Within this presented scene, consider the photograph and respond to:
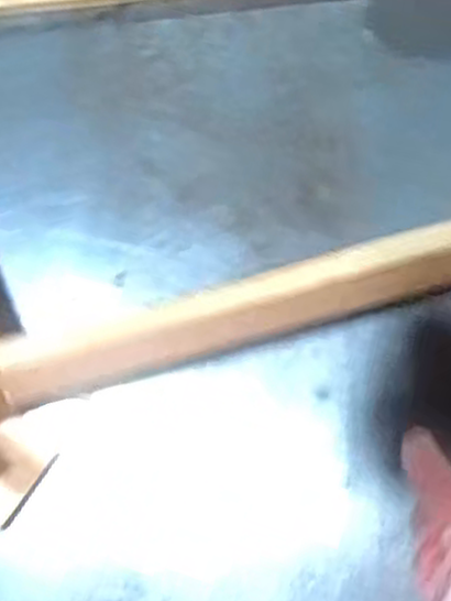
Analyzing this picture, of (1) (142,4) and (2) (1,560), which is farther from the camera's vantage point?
(1) (142,4)

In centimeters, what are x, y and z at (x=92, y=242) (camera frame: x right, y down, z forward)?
(-8.9, -3.9, 56.1)

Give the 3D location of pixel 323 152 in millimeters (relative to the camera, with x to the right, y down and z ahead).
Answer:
(67, -102, 578)

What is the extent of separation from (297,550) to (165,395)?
0.125 metres

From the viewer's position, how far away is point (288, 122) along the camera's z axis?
0.579m

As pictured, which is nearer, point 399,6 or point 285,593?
point 285,593

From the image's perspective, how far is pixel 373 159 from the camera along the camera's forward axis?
1.904 feet

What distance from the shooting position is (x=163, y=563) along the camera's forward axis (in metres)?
0.536

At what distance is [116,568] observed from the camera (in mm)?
532

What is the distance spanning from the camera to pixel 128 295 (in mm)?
551

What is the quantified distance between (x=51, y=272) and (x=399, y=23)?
0.972ft

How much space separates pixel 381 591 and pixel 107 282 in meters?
0.254

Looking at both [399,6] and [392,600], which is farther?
[399,6]

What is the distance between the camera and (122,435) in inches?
21.57

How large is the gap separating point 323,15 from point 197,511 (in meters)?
0.345

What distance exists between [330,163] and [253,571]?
26.8cm

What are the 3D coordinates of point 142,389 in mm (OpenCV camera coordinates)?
(-54, 57, 553)

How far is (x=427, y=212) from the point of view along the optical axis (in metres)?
0.580

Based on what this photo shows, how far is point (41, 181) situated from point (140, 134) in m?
0.075

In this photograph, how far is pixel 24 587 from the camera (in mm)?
526

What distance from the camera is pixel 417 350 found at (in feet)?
1.787
